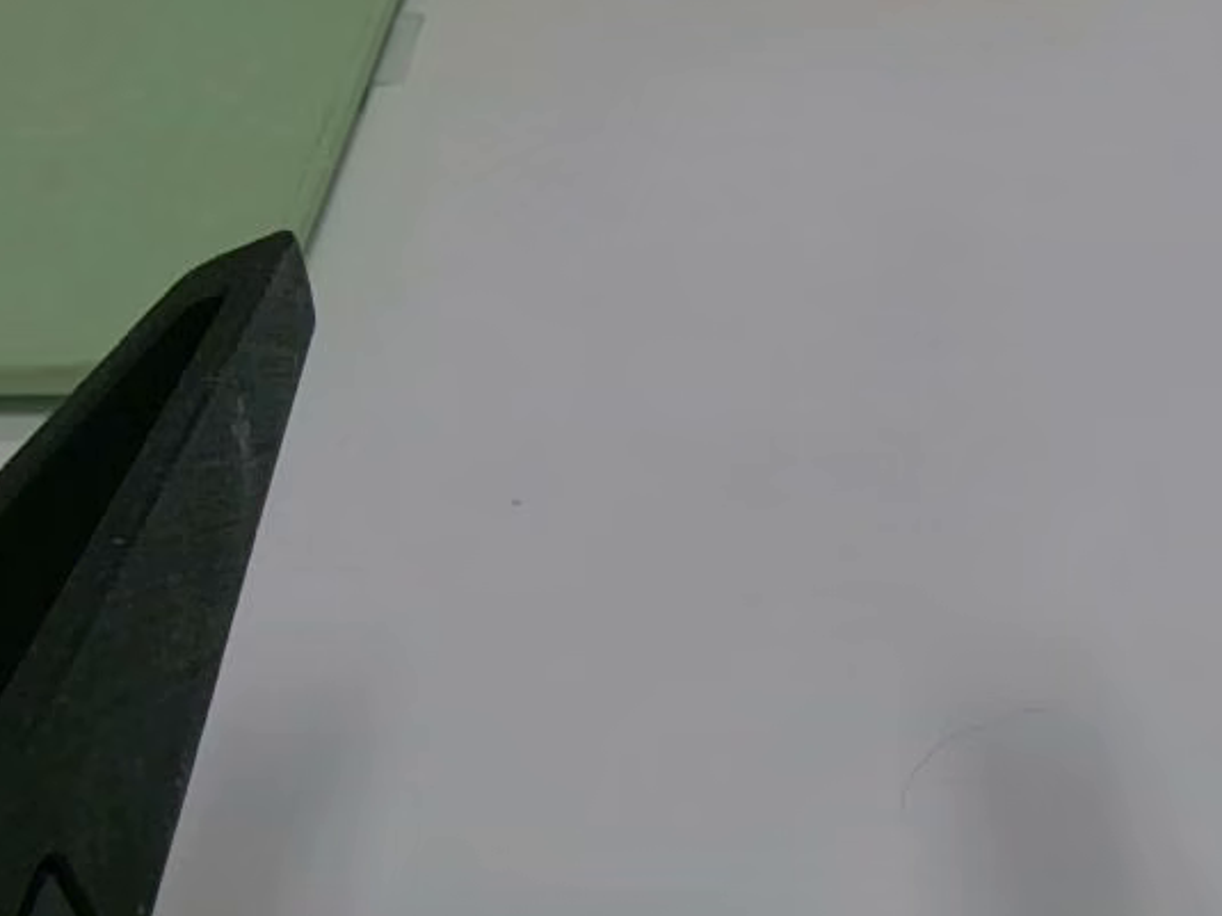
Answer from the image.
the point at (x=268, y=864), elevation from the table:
0 millimeters.
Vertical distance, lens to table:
186 millimeters.
